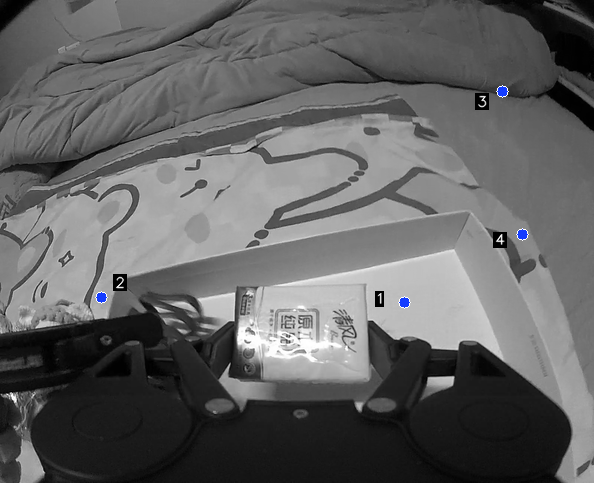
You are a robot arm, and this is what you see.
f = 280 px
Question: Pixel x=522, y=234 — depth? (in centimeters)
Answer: The depth is 20.6 cm.

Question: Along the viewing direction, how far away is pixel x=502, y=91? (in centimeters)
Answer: 48.7 cm or so.

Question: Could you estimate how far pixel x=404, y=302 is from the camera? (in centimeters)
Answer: 21.6 cm or so.

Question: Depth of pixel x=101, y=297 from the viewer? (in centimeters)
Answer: 24.8 cm from the camera.

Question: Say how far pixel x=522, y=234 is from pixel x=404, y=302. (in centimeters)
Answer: They're about 14.3 cm apart.

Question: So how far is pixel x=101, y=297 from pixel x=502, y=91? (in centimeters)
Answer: I'd say 92.5 cm.

